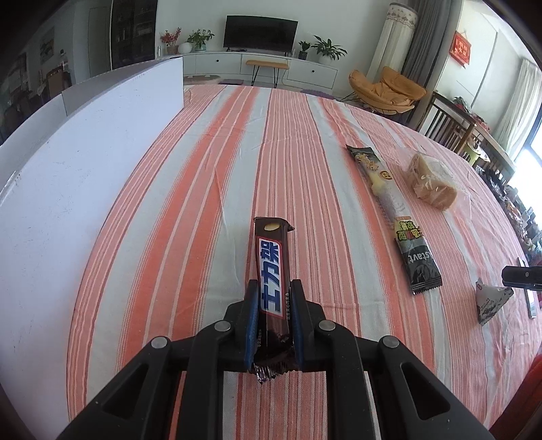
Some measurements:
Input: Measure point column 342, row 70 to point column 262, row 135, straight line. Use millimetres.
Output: About 2651 mm.
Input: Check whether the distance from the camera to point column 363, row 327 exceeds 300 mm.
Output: No.
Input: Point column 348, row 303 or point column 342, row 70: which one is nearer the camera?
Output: The nearer one is point column 348, row 303.
